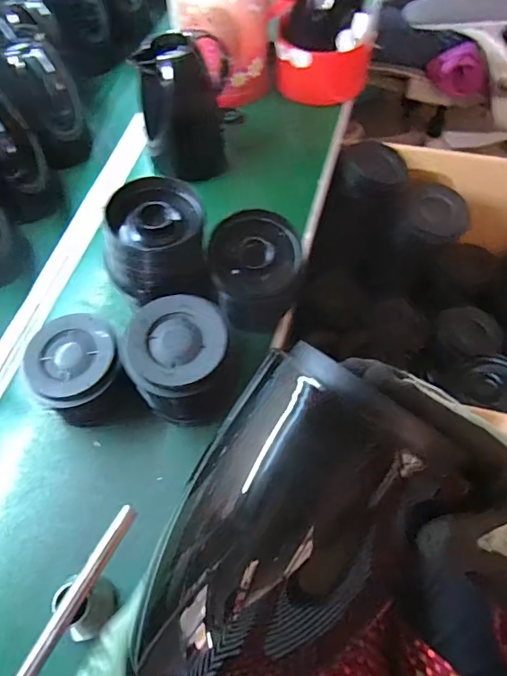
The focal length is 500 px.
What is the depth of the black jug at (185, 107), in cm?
79.0
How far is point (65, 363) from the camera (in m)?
0.579
